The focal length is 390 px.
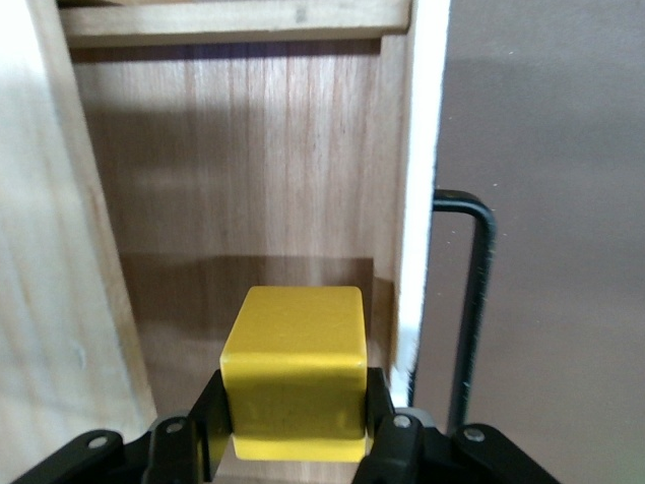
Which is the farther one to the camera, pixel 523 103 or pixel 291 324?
pixel 523 103

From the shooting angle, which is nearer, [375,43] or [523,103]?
[375,43]

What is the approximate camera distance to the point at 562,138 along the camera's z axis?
11.69 inches

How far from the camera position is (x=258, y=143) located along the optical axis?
0.562 feet

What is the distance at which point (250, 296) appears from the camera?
162 millimetres

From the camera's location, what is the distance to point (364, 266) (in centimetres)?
18.1

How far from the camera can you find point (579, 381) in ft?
1.230

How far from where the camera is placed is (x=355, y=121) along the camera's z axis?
0.158 meters

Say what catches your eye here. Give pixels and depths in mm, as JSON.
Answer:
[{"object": "block", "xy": [295, 369], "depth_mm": 127}]

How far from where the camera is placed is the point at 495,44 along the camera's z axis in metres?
0.280

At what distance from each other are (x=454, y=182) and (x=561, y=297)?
14.5 cm

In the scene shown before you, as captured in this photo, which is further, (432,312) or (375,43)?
(432,312)

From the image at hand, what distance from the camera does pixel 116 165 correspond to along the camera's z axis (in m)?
0.178

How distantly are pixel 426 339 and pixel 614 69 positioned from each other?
263 mm

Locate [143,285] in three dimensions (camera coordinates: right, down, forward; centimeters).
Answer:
(-9.3, 2.3, 20.4)

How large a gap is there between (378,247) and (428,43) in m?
0.083

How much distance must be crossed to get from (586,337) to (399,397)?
0.940 ft

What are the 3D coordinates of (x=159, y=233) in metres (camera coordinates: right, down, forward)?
(-0.080, -0.004, 0.194)
